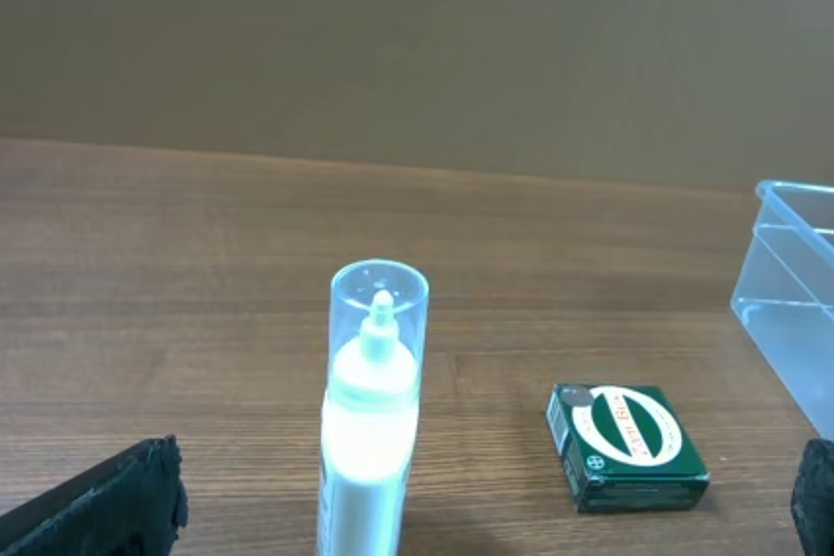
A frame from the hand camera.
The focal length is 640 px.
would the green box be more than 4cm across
Yes.
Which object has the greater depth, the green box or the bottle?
green box
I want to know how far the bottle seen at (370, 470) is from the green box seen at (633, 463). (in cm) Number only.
16.2
